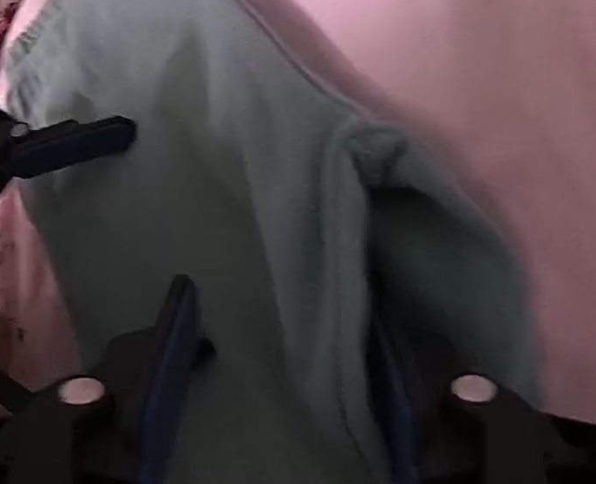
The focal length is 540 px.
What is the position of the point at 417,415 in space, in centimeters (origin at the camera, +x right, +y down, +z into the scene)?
(1.9, 2.8, 8.0)

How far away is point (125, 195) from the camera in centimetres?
20.0

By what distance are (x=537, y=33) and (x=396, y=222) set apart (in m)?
0.05

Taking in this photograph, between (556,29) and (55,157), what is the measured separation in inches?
7.28

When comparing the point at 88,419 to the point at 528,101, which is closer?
the point at 88,419

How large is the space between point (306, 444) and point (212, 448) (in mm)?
36

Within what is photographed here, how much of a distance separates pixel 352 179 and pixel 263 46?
0.06m

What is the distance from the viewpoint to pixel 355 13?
13.7 cm

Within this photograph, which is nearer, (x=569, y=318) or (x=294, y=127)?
(x=569, y=318)

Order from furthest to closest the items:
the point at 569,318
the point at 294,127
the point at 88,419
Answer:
the point at 294,127, the point at 569,318, the point at 88,419

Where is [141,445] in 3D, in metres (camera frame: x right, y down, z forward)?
(-0.022, 0.030, 0.072)

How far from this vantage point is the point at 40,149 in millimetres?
196

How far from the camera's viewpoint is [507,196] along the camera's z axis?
10.8 cm

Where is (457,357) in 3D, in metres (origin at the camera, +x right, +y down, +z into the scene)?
(0.029, 0.022, 0.093)

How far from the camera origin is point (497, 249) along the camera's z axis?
106mm

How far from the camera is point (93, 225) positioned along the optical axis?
21.3 cm

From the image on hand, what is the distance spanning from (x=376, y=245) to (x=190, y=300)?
0.04 meters

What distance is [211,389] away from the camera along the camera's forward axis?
157mm

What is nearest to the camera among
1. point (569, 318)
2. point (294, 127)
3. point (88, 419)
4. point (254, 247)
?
point (88, 419)

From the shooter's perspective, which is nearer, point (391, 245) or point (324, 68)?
point (391, 245)

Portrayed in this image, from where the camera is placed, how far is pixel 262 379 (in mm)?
146

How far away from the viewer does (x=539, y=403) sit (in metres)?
0.10
